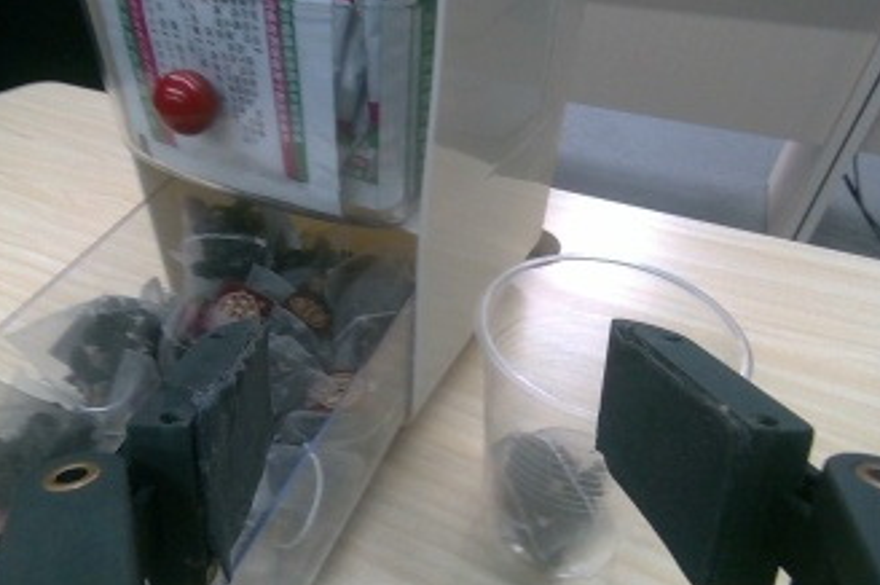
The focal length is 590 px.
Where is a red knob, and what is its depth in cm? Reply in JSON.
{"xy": [189, 103], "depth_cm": 15.6}
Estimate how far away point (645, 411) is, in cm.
8.7
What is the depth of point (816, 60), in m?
1.149
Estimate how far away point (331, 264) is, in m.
0.225
